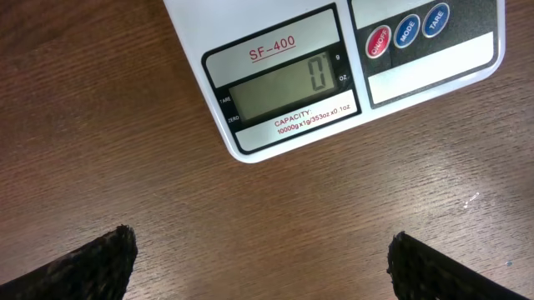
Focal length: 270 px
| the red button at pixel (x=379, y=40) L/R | Right |
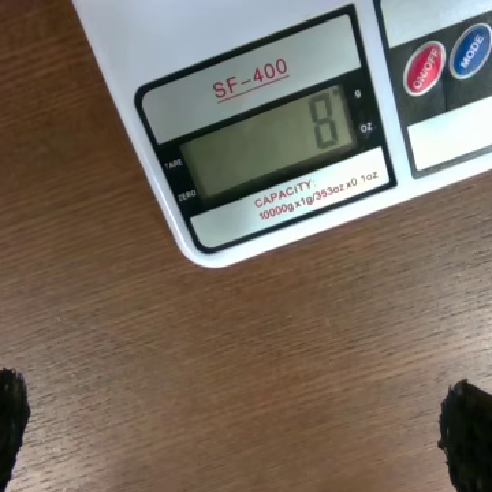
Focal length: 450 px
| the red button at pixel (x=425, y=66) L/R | Right |
